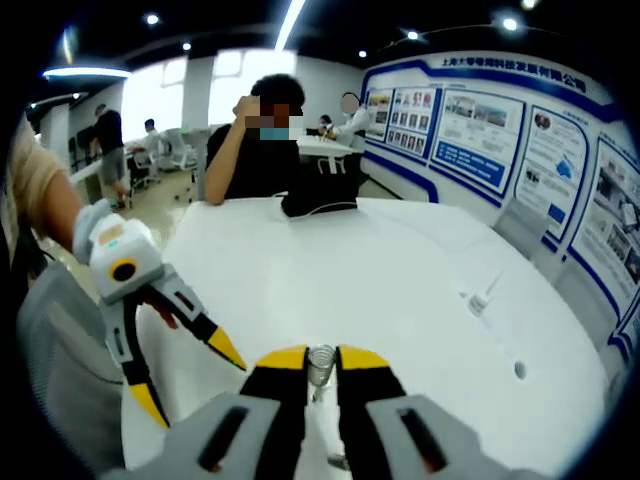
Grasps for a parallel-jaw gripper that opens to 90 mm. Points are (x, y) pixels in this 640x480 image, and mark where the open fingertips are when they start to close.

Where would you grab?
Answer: [[466, 296], [486, 314]]

